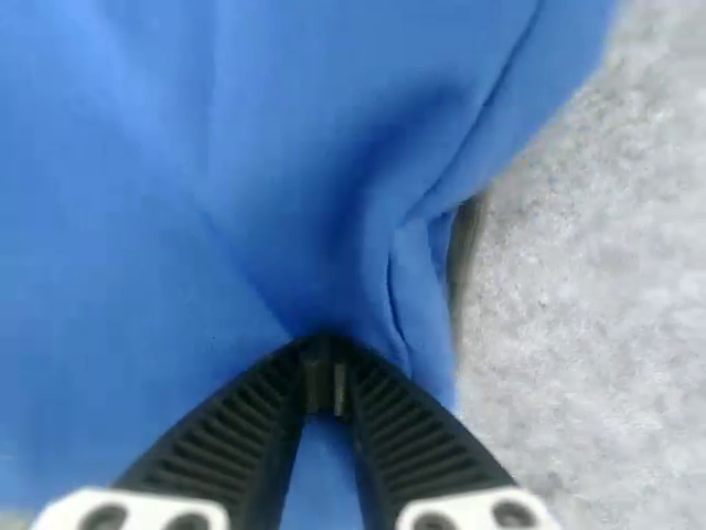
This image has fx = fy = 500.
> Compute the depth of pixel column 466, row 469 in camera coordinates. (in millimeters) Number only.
86
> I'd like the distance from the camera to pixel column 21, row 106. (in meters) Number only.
0.125
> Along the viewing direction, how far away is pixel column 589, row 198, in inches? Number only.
6.2
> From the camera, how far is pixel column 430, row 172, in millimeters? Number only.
125
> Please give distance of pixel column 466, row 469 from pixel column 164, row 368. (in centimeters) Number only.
9.4
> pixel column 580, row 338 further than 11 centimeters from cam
yes
